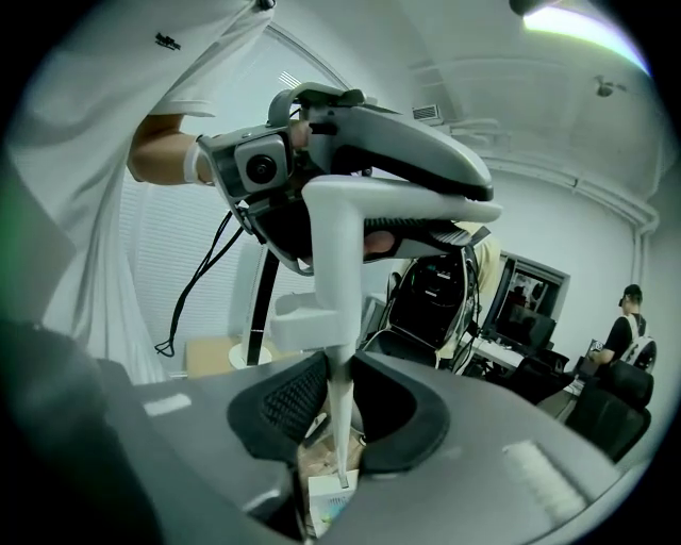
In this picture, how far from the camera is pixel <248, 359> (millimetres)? Approx. 767 mm.
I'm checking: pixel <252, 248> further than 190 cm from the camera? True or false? False.
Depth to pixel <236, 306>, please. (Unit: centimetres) Approx. 91.7 cm.
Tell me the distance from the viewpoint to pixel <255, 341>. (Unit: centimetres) Approx. 77.1 cm.
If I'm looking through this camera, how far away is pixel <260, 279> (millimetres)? Approx. 729 mm.
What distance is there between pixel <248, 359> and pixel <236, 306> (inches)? Approx. 13.5 in.
